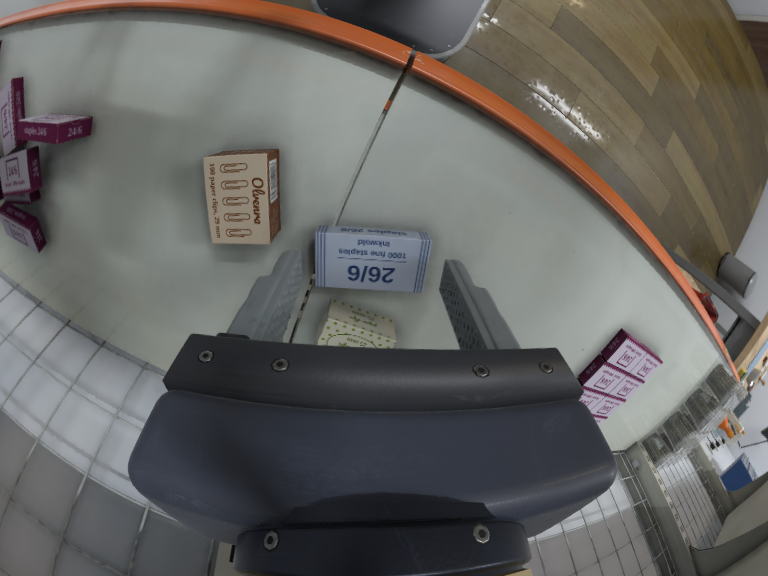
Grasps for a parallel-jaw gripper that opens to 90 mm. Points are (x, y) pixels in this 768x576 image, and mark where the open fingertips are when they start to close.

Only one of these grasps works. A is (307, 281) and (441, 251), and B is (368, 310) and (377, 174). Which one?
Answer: A

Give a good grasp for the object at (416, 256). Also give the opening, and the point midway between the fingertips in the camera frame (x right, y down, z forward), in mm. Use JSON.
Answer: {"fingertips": [[368, 295], [376, 209]], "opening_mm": 57, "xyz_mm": [-7, -20, 180]}

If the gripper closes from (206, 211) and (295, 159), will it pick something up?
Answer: Yes

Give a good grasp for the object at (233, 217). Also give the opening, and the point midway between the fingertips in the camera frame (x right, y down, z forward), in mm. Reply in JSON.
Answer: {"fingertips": [[203, 194], [298, 192]], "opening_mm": 59, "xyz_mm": [-76, -54, 152]}

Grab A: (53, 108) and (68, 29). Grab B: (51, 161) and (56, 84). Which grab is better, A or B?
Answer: B

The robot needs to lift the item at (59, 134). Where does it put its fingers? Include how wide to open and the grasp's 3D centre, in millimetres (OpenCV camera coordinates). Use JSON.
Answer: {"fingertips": [[60, 148], [64, 100]], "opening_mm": 37, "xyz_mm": [-229, -116, 102]}

